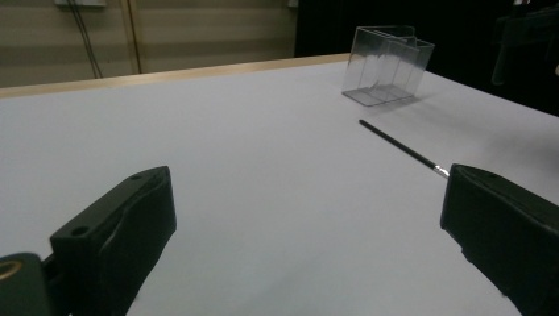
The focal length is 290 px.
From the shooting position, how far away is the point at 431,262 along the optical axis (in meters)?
0.212

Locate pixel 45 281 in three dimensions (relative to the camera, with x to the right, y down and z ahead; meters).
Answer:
(-0.043, 0.022, 0.052)

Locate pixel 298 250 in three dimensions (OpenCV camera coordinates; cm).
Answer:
(1.3, 6.7, 20.6)

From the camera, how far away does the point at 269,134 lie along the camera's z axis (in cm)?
33.0

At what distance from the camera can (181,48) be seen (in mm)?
1487

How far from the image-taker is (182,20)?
4.653 ft

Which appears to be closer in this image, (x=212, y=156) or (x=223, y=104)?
(x=212, y=156)

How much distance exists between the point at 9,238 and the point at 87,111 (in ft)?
0.585

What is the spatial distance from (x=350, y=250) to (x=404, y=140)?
20.3cm

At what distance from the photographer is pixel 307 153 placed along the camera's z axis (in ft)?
1.011

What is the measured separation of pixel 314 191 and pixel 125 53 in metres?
1.412

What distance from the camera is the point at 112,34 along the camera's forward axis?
49.57 inches

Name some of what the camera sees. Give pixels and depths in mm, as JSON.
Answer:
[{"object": "thin brush", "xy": [401, 149], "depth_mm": 338}, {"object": "box", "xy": [389, 65], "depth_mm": 399}]

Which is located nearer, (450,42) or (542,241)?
(542,241)

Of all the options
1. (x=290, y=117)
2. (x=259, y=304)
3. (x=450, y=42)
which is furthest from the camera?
(x=450, y=42)

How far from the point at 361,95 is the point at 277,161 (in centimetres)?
21.1

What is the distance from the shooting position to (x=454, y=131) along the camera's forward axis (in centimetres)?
39.7

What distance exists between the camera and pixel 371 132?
1.200 feet
